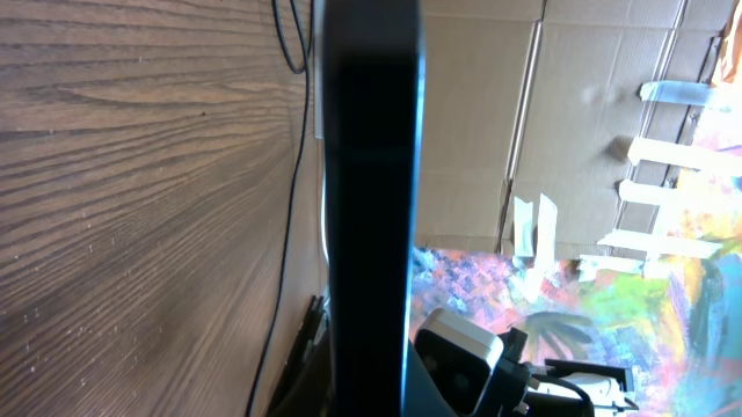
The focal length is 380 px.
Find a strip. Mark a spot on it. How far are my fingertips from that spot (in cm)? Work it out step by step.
Where the fingertips would meet: pixel (367, 343), depth ≈ 9.5 cm
Strip: pixel (668, 244), depth ≈ 102.7 cm
Forward = object depth - fingertip depth = 102.7 - 9.5 = 93.2 cm
Right of the fingertips ≈ 81.8 cm
Down from the fingertips ≈ 6.3 cm
Total distance = √(forward² + right² + down²) = √(93.2² + 81.8² + 6.3²) = 124.2 cm
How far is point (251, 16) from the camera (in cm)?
30.5
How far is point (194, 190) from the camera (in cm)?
24.0
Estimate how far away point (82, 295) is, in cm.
15.6
